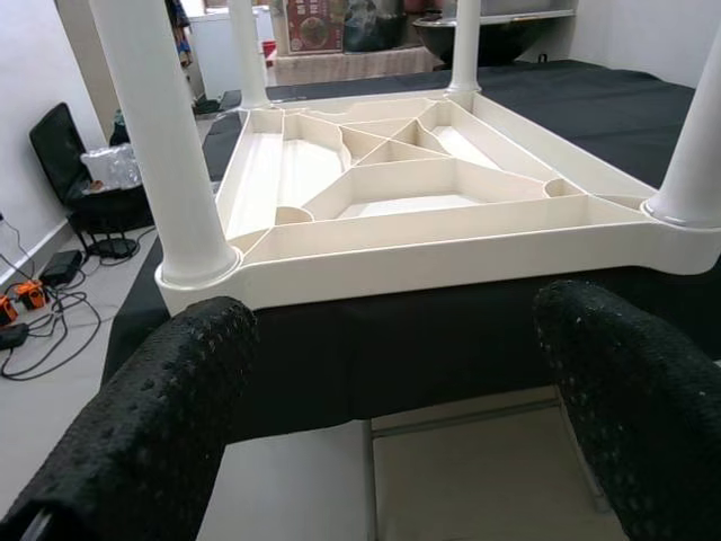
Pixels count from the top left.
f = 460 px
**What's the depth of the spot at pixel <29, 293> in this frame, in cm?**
about 148.4 cm

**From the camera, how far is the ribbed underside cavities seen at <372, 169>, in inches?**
about 16.6 in

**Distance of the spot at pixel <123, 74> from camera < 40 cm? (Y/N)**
Y

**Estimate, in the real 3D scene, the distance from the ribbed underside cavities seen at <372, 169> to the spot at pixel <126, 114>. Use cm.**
about 24.1 cm

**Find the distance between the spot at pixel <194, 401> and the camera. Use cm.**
about 7.1 cm

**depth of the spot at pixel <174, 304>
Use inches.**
about 9.9 in

